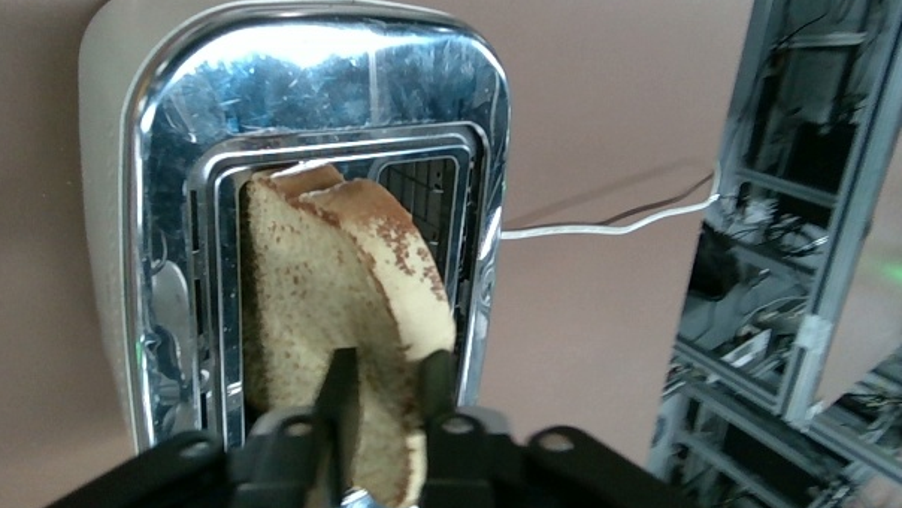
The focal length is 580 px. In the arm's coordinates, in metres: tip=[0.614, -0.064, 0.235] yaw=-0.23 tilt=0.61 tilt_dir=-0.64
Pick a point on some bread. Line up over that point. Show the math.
Bread: at (338, 287)
Spot straight below the gripper: (389, 380)
Error right in the picture ≈ -0.009 m
Error up in the picture ≈ 0.027 m
Picture right, in the arm's axes = (cos(yaw), sin(yaw)) = (cos(-0.23), sin(-0.23)) = (0.974, -0.228)
Picture up, in the arm's axes = (-sin(yaw), cos(yaw)) = (0.228, 0.974)
Move = error right × picture right + error up × picture up = -0.009 × (0.974, -0.228) + 0.027 × (0.228, 0.974) = (-0.003, 0.028) m
Goal = tip + move = (0.614, -0.064) + (-0.003, 0.028) = (0.611, -0.036) m
Distance to move = √((-0.003)² + 0.028²) = 0.028 m
Lined up already (within 0.02 m)? 0.028 ≥ 0.02, so no
